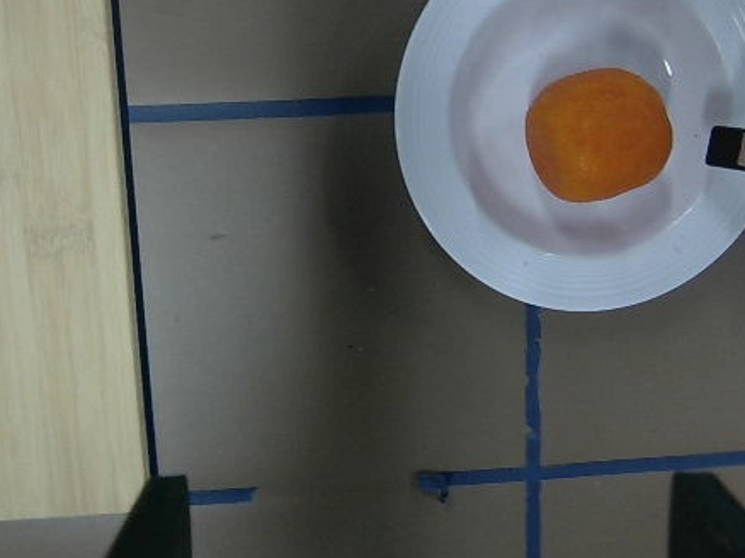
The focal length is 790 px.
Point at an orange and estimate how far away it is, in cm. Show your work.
Pixel: (597, 125)
Opposite edges: (530, 156), (665, 111)
Size in the image = √((665 - 530)² + (156 - 111)²) = 142 px
Real size ≈ 7.2 cm
Distance from the camera = focal length · real size / size in the image = 790 · 7.2 / 142 = 40.1 cm
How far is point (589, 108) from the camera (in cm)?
40.3
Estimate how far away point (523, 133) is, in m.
0.46
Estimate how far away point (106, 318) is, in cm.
46.0
